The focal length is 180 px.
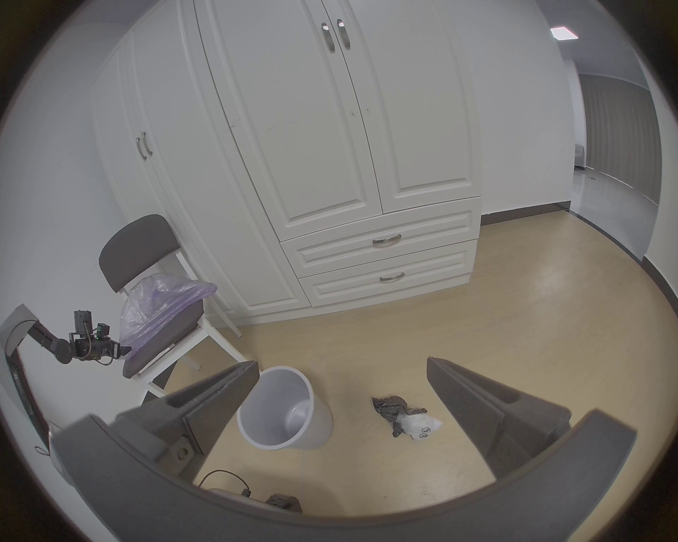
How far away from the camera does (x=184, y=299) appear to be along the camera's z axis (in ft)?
1.603

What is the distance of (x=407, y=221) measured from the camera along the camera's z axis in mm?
628

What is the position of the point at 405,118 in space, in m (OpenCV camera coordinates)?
(0.199, -0.462, 0.432)

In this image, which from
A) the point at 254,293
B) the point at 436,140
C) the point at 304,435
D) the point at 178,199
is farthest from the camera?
the point at 254,293

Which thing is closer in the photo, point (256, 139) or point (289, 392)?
point (256, 139)

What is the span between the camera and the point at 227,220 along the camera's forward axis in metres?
0.625

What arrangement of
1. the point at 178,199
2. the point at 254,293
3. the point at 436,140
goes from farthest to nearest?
the point at 254,293
the point at 178,199
the point at 436,140

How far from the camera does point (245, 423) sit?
36.4 centimetres

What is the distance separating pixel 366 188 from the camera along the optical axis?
569 mm

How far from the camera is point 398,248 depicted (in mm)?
695

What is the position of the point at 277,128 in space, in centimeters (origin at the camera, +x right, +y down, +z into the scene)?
(-19.0, -43.5, 45.4)

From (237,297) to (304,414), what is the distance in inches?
25.10

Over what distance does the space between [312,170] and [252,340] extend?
2.907 ft

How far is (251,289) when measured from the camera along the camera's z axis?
32.79 inches

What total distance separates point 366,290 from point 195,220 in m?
0.799

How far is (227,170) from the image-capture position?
1.697 feet

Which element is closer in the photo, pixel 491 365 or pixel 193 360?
pixel 491 365

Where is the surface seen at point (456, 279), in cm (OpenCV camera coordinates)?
(56.3, 3.6, 79.1)

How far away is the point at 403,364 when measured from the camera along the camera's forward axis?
0.614m

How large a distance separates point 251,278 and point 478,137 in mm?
1057

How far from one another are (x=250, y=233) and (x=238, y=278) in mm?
259

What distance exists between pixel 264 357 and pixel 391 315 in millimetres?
640

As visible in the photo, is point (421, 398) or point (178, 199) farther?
point (178, 199)
